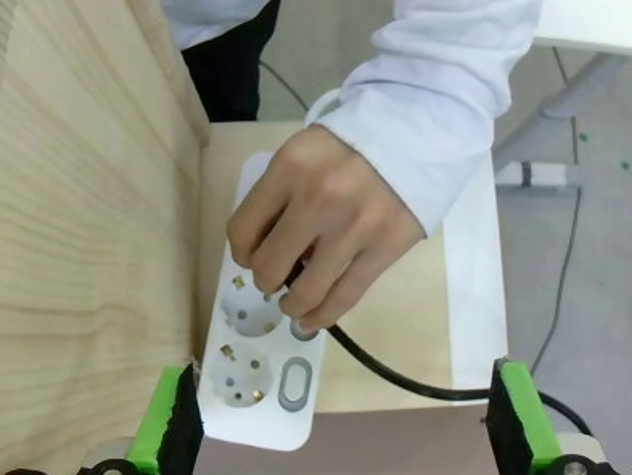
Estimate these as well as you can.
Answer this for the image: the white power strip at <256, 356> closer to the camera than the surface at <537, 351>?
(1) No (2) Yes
(2)
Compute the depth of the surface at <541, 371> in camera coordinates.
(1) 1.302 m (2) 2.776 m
(1)
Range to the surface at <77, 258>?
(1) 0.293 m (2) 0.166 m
(2)
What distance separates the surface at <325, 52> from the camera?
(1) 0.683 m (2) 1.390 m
(2)
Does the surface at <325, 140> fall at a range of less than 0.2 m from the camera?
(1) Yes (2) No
(2)
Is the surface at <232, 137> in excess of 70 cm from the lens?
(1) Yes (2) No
(2)
